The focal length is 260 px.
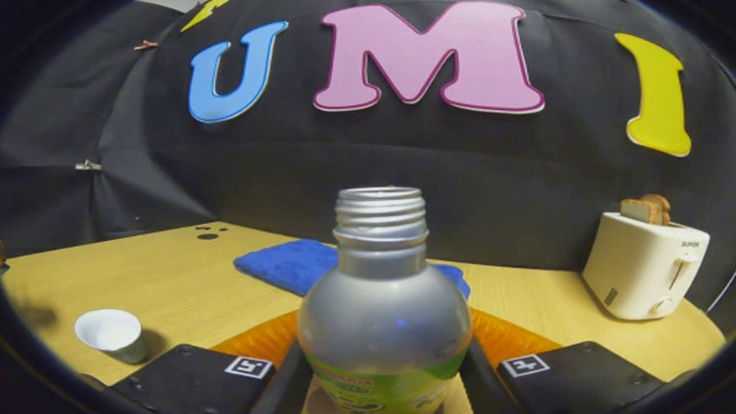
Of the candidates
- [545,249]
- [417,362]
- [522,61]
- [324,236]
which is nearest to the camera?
[417,362]

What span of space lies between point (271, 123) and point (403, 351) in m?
0.49

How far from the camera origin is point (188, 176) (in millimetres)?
558

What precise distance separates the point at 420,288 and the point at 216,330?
217 mm

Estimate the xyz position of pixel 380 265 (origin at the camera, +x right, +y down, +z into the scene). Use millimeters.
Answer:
(4, 22, 83)

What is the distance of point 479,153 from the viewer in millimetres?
354

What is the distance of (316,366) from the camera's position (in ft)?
0.26

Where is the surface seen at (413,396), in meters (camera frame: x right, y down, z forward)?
(0.018, 0.090, 0.075)

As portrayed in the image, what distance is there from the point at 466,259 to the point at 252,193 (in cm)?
46.4

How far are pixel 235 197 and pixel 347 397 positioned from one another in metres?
0.57

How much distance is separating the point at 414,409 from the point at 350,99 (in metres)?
0.44

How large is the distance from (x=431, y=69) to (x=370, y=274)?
0.38 metres

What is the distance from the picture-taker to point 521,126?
31.5 centimetres

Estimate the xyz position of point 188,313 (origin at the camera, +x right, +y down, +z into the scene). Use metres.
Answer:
(-0.199, 0.124, 0.193)

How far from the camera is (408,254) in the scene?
0.08 m

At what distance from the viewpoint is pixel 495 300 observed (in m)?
0.27

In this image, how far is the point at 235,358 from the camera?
0.224 feet

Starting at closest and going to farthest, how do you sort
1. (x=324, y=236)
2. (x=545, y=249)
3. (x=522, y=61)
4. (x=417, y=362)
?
(x=417, y=362) → (x=522, y=61) → (x=545, y=249) → (x=324, y=236)

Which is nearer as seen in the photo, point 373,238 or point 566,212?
point 373,238

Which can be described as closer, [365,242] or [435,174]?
[365,242]

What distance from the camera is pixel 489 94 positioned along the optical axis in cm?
31.5

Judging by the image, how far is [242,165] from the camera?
1.641 ft

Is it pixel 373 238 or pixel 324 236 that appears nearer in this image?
pixel 373 238
